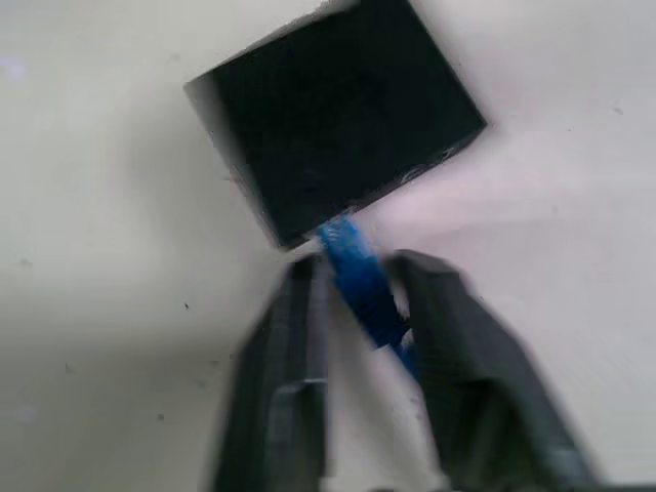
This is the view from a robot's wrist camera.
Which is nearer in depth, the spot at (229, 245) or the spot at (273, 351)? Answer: spot at (273, 351)
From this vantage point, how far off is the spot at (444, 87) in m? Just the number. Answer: 0.092
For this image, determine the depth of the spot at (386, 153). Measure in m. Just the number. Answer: 0.091
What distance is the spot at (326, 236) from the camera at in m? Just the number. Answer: 0.093
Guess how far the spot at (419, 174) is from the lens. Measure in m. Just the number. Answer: 0.099
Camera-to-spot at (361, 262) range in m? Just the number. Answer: 0.094
